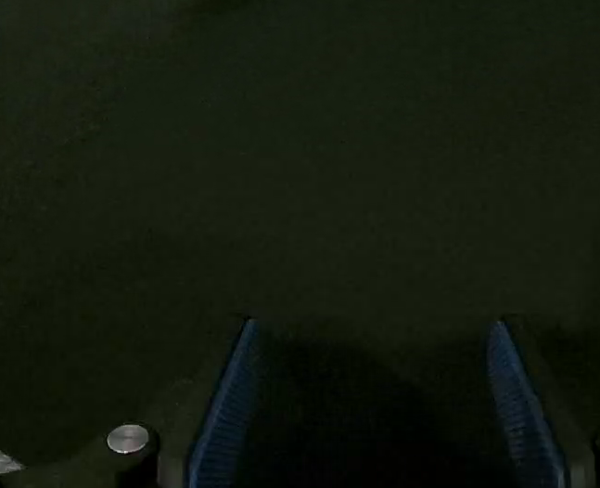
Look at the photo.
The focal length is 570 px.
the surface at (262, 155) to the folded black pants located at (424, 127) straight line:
1.8 inches
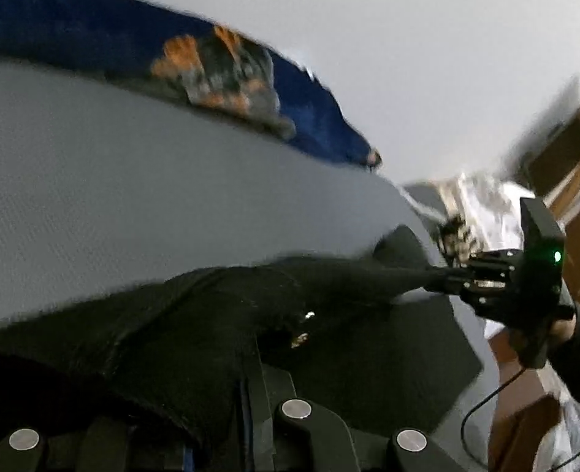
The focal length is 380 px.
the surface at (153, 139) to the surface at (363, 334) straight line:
13.5 inches
